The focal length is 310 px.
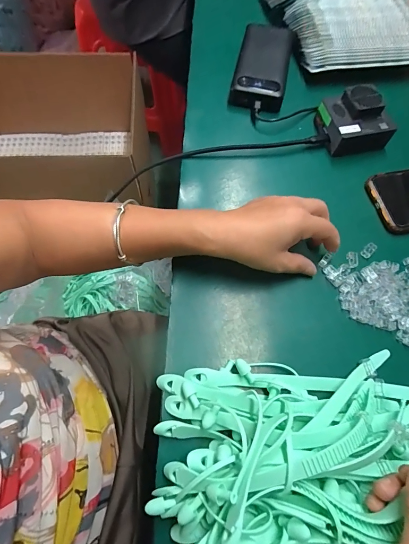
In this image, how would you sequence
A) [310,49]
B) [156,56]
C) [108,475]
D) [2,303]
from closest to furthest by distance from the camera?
[108,475]
[310,49]
[2,303]
[156,56]

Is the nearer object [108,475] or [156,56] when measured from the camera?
[108,475]

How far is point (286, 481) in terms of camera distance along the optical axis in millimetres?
207

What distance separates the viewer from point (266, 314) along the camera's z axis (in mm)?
313

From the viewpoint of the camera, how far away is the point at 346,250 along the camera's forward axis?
0.339 metres

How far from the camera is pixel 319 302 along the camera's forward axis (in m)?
0.322

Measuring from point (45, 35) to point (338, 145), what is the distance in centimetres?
160.8

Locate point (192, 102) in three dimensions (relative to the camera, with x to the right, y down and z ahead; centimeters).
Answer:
(-1.7, -23.2, 41.8)

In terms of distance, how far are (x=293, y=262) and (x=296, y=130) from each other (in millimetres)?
219

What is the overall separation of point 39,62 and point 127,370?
0.852m

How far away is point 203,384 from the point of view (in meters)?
0.274

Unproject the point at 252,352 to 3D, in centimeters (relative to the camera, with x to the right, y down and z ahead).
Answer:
(4.6, 7.8, 29.5)

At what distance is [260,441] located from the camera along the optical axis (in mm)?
218

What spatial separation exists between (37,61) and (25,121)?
21.9 cm

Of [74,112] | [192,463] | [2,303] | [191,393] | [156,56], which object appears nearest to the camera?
[192,463]

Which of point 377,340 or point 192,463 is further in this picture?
point 377,340

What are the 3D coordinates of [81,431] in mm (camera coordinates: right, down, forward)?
(-130, 169, 322)

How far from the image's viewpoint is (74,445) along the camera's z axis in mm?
309

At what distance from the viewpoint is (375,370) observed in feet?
0.952

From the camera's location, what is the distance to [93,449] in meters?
0.323

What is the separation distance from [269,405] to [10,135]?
1137 millimetres

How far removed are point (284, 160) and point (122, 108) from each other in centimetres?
76.1

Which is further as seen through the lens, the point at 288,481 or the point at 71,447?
the point at 71,447
